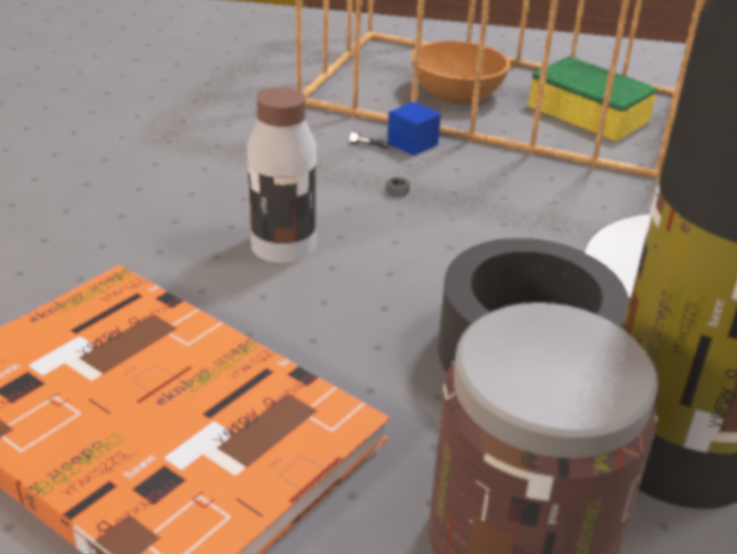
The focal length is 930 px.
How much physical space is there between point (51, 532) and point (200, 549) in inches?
2.99

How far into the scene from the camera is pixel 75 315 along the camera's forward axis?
0.543 m

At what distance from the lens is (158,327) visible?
53.7 cm

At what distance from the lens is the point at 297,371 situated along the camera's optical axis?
51.0 centimetres

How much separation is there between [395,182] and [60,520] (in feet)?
1.201

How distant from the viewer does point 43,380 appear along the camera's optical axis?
0.498m

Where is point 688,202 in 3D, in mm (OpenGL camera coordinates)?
(135, 31, -382)

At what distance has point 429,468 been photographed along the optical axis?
1.560 feet

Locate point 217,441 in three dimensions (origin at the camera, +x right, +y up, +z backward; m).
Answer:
(-0.074, -0.081, -0.466)

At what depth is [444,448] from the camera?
1.273 feet

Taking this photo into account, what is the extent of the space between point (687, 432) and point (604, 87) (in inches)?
17.44

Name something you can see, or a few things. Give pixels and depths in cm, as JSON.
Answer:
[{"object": "sponge", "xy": [585, 95], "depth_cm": 79.1}, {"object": "book", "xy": [146, 434], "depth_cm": 46.8}, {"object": "bowl", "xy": [459, 65], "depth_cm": 87.5}]

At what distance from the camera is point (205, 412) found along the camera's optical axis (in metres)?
0.482

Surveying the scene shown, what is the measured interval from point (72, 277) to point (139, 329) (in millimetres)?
92

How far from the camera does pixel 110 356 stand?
515 mm
